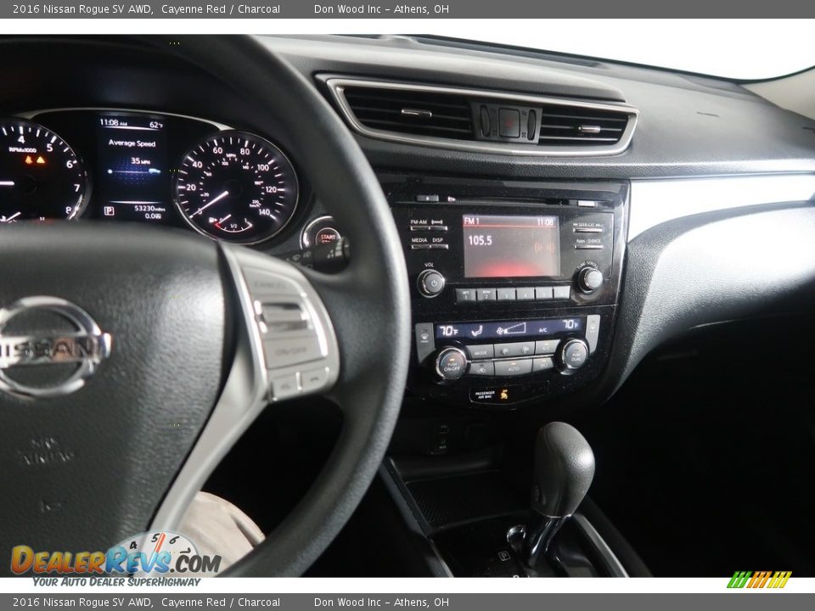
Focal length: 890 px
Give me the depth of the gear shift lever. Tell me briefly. Somewhere near 83.9 cm.
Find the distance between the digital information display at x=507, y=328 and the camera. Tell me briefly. Maybe 91.0 cm.
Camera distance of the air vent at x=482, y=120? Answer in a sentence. The depth is 87.6 cm.
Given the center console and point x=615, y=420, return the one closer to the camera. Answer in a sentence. The closer one is the center console.
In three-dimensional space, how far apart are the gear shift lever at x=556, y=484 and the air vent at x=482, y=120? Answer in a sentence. That's roughly 36.0 cm.
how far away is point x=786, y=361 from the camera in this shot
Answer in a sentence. It's 116.2 cm away.
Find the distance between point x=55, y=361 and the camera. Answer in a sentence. It's roughly 57.9 cm from the lens.
